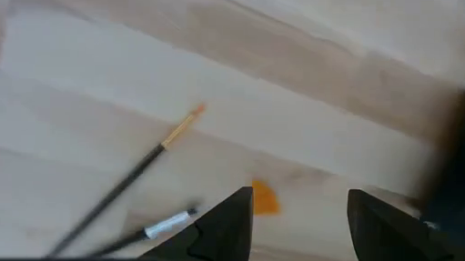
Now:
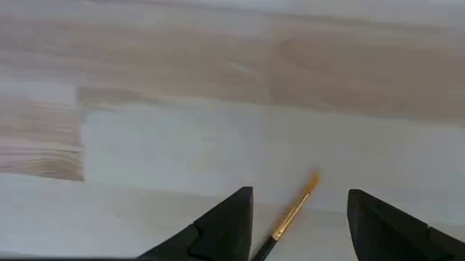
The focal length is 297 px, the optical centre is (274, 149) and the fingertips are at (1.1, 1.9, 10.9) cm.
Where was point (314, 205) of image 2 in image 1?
[197, 127]
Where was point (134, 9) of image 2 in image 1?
out of view
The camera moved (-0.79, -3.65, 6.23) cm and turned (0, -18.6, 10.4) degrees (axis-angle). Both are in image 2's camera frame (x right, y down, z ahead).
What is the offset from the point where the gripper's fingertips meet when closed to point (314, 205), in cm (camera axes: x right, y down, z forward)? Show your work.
Match in image 1: (197, 127)
Lens distortion: small
Without the rotation = (197, 127) rotated by (0, 18.6, -10.4) degrees = (292, 133)
Parallax in y = 133 - 205 = -72 px
Pixels from centre = 133 - 149 = -16 px
Depth = (focal length * move down - pixels from centre * move ahead) / parallax = (297 * (-3.65) - (-16) * 6.23) / (-72) = (-1084.05 - (-99.68)) / (-72) = -984.37 / (-72) = 13.7 cm
Right of the camera = (x - centre x) * depth / focal length = (314 - 274) * 13.7 / 297 = 1.8 cm
Down from the camera = (y - centre y) * depth / focal length = (205 - 149) * 13.7 / 297 = 2.6 cm
Offset = (right, down, depth) - fingertips = (1.8, 2.6, 13.7) - (1.1, 1.9, 10.9) = (0.7, 0.7, 2.8) cm
Between the fingers? no
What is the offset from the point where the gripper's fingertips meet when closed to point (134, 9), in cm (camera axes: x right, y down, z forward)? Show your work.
Match in image 1: out of view, so can't triangulate
Depth by eye ≈ 11.6 cm
Right of the camera = (x - centre x) * depth / focal length = (134 - 274) * 11.6 / 297 = -5.5 cm
Down from the camera = (y - centre y) * depth / focal length = (9 - 149) * 11.6 / 297 = -5.5 cm
Offset = (right, down, depth) - fingertips = (-5.5, -5.5, 11.6) - (1.1, 1.9, 10.9) = (-6.6, -7.4, 0.7) cm
Between the fingers? no
